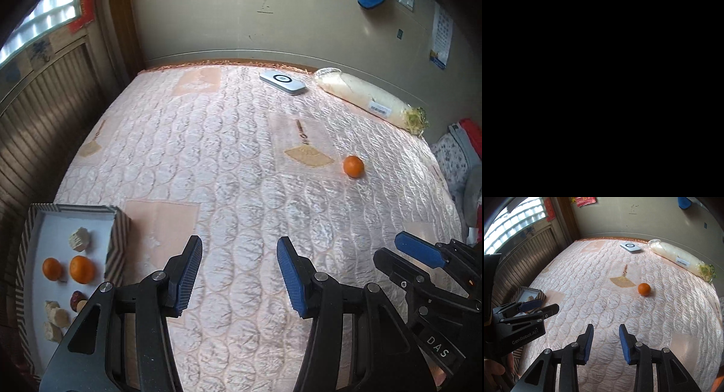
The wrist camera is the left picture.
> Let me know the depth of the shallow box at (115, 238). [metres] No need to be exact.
0.16
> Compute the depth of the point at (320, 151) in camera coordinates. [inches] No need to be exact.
10
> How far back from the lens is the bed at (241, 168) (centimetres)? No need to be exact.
23
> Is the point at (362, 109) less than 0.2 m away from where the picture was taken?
No.
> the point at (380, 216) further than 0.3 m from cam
No.
